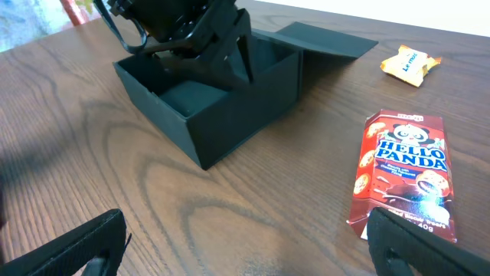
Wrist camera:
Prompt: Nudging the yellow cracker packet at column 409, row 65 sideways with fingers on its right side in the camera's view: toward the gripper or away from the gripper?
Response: toward the gripper

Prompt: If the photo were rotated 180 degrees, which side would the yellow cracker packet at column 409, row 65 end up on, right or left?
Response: left

